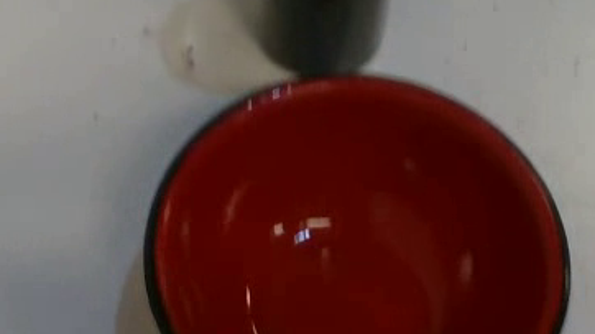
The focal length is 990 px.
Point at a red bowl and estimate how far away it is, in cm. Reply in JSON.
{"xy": [352, 229], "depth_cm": 42.5}
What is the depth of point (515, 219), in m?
0.388
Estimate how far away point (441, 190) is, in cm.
41.3
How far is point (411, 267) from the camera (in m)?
0.416
